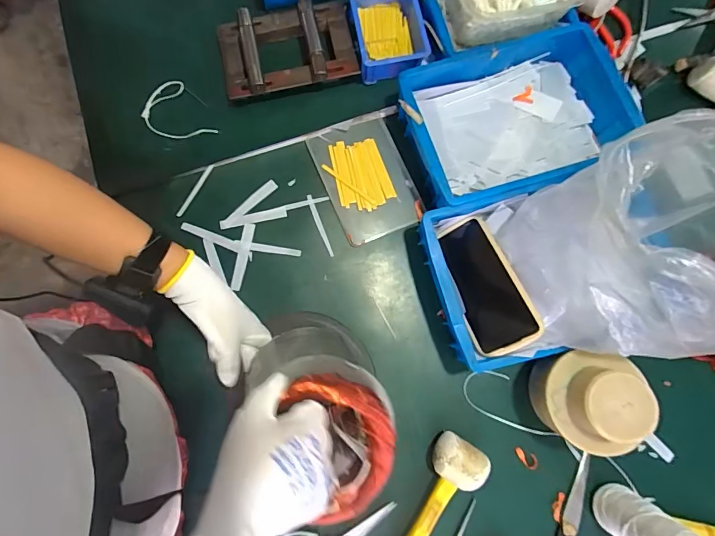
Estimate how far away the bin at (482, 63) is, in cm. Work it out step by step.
Edge pixels: (415, 150), (624, 81)
Physical size ≈ 30.5 cm
Size in pixels = sqrt((624 - 415)^2 + (150 - 81)^2) = 220 px
Focal length ≈ 420 px
Distance = focal length * physical size / size in pixels = 420 * 30.5 / 220 = 58.2 cm
